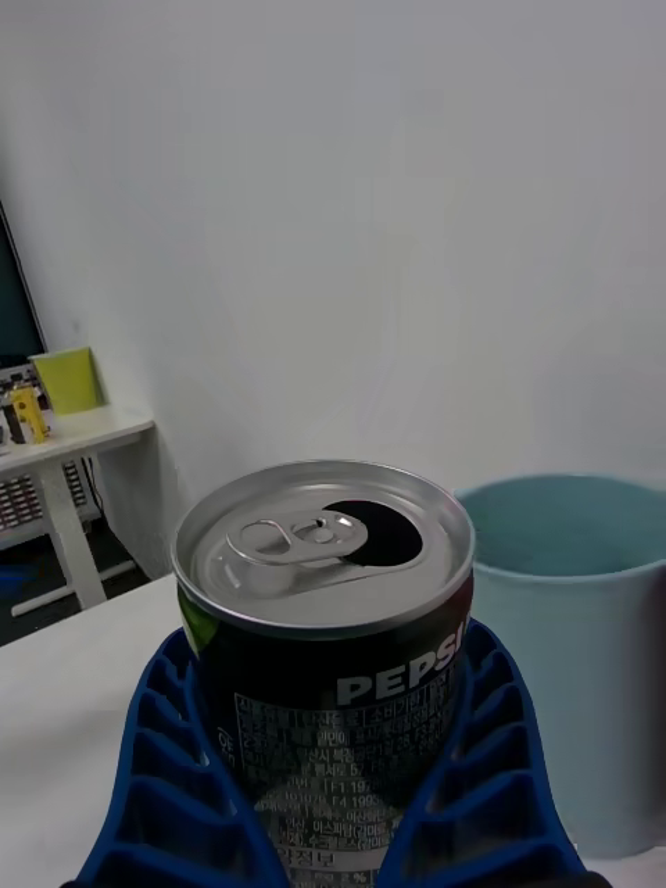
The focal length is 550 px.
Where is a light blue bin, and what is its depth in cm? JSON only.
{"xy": [579, 590], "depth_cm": 30.6}
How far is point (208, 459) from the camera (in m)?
1.28
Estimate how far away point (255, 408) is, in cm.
96.6
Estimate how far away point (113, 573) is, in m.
2.72
